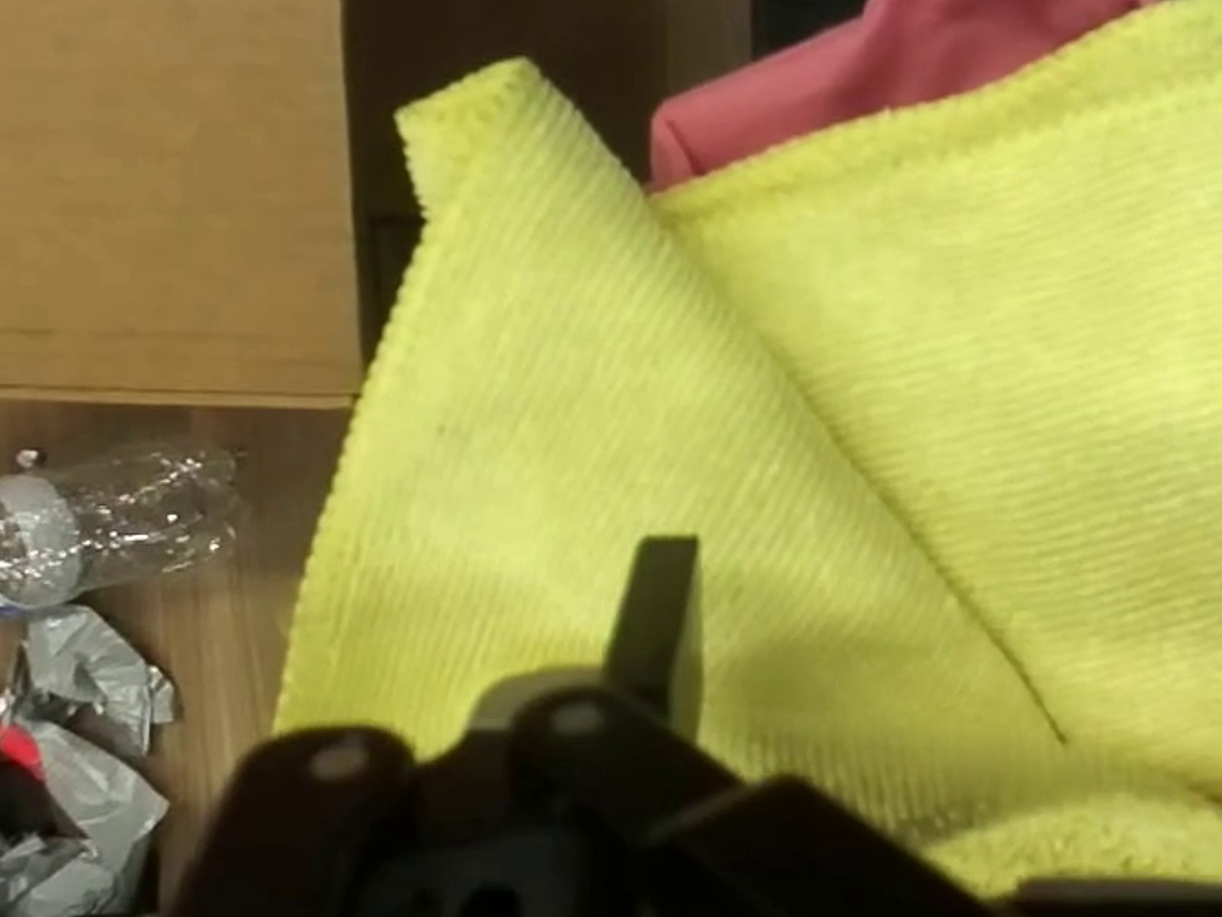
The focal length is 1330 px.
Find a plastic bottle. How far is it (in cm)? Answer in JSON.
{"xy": [99, 524], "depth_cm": 65.4}
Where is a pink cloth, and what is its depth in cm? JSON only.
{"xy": [979, 6], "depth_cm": 21.0}
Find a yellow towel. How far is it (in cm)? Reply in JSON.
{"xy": [1044, 370], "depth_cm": 17.8}
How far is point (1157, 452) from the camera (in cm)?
17.5
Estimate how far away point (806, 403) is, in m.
0.18
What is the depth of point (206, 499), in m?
0.65
